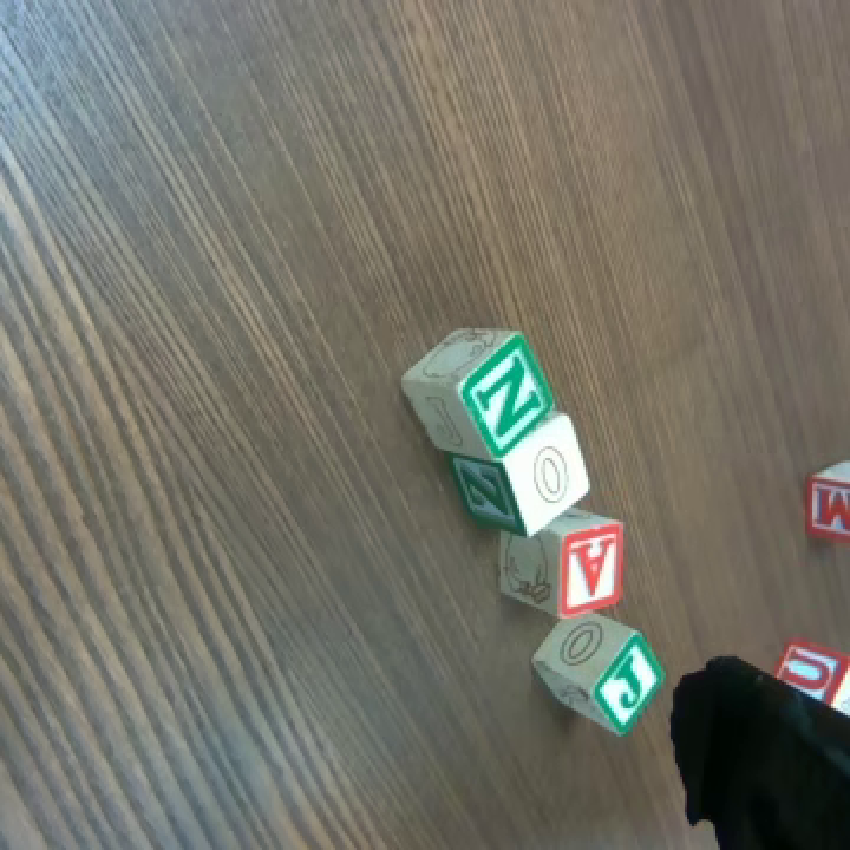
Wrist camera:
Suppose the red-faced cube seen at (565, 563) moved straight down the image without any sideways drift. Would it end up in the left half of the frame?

no

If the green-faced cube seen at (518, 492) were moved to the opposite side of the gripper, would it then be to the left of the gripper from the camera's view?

yes

